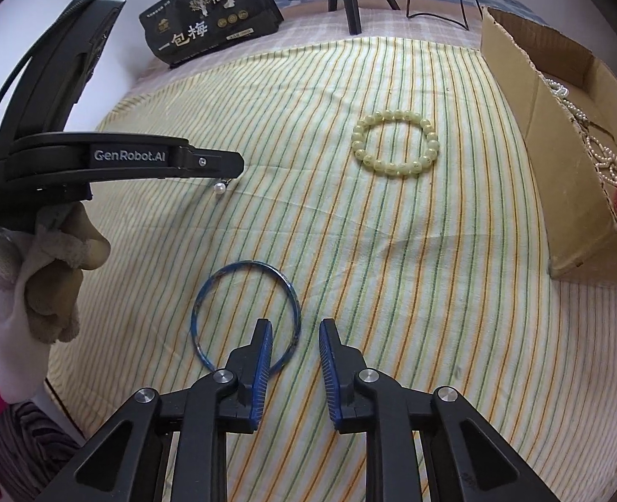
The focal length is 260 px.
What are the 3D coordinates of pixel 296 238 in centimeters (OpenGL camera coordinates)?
(-0.7, 0.7, -14.9)

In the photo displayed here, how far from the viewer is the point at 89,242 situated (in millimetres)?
96

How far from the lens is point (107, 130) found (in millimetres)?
328

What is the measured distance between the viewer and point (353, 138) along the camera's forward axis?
0.533ft

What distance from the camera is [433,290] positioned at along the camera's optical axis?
0.119 meters

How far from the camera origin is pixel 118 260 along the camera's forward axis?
191 mm

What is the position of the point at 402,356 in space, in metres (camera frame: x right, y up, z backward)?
(0.045, -0.050, -0.111)

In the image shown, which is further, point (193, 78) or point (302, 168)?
point (193, 78)

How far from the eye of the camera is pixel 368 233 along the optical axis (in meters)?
0.138

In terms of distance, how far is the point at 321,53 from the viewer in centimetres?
22.6

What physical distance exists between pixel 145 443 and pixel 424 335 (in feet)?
0.392

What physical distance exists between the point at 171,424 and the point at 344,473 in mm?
91

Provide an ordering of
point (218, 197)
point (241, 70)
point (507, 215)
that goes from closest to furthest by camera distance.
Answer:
point (507, 215), point (218, 197), point (241, 70)

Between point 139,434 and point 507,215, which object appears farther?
point 507,215

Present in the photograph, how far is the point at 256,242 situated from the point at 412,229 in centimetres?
9.0

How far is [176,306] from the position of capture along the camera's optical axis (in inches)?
6.15

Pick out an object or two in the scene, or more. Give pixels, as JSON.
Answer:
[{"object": "thin blue bangle", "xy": [241, 265]}, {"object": "pale yellow bead bracelet", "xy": [393, 169]}, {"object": "cardboard box", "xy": [555, 146]}]

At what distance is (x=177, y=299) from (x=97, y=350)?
0.379 ft
